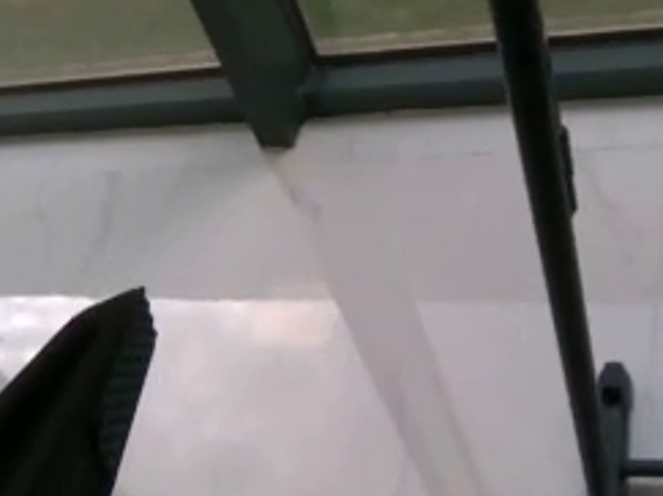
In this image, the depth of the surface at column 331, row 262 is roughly 107cm.
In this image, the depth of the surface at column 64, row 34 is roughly 137cm.
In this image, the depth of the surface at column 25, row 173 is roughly 139cm.
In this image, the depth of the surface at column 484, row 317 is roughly 96cm.
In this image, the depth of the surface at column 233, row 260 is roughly 112cm.
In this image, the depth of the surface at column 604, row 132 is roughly 111cm.
